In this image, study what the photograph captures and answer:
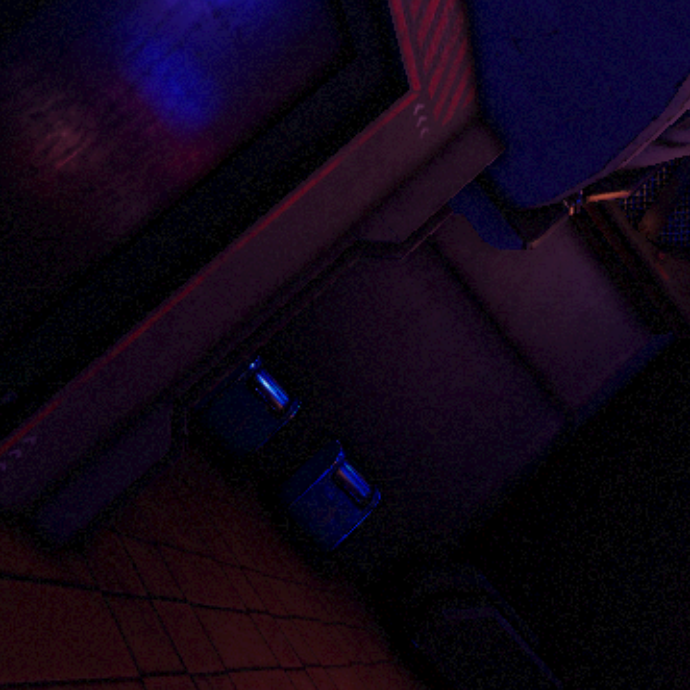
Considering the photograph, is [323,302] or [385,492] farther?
[385,492]

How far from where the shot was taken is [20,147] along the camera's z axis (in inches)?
72.5

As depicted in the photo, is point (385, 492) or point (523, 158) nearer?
point (523, 158)

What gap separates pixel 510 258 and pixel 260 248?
7220 mm

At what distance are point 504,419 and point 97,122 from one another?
8.54m

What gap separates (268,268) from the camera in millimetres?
2791

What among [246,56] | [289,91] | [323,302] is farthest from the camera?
[323,302]

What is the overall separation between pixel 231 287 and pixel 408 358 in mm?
6546

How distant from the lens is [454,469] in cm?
955

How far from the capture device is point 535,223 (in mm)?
3676

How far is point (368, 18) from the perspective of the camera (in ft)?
7.65

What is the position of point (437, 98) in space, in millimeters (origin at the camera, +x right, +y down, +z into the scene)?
(424, -1148, 2781)

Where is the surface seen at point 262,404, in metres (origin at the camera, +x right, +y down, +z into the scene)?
(-1.02, 0.69, 7.53)

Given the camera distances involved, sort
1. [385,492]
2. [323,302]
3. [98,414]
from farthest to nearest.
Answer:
[385,492] → [323,302] → [98,414]

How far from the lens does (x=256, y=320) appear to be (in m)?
2.95

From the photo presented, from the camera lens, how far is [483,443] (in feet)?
31.5

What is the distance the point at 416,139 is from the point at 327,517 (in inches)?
236

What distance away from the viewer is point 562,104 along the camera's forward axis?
8.32 ft

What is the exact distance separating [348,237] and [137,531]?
2306mm

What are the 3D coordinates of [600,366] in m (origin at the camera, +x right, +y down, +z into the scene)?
(3.97, 0.28, 9.92)

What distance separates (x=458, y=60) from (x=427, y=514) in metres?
7.85

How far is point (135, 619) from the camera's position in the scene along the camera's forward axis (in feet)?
10.2

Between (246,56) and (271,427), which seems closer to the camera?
(246,56)
